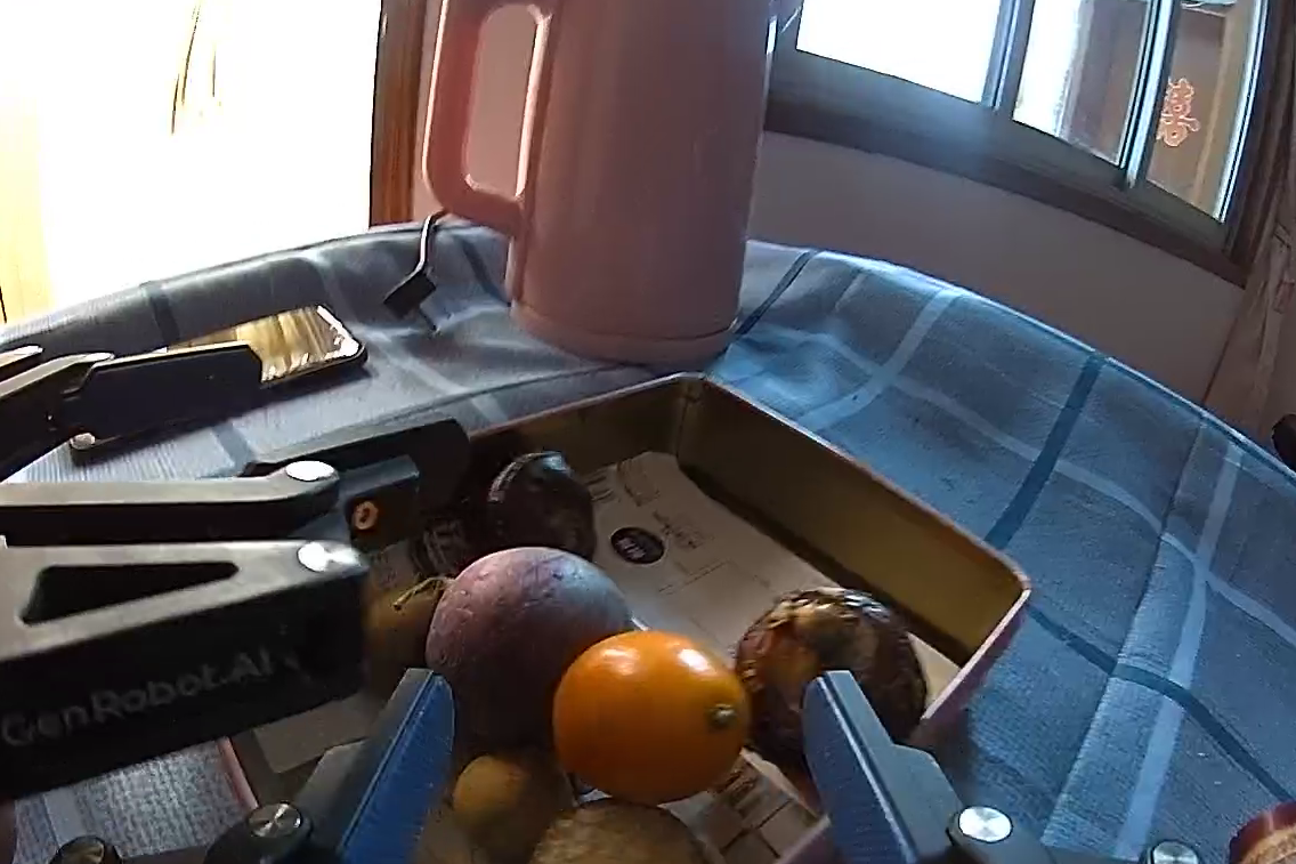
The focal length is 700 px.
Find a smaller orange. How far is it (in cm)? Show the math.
Pixel: (650, 715)
Endpoints: (553, 717), (748, 717)
Apparent span = 748 - 553 = 195 px
Physical span ≈ 3.6 cm
Depth = focal length × physical span / apparent span = 700 × 3.6 / 195 = 12.9 cm
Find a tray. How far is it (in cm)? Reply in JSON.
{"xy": [745, 503], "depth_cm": 26.5}
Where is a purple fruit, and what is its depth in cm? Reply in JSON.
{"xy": [517, 618], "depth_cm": 14.5}
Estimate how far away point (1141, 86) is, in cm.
113.7
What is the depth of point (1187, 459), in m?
0.290
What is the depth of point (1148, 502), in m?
0.280
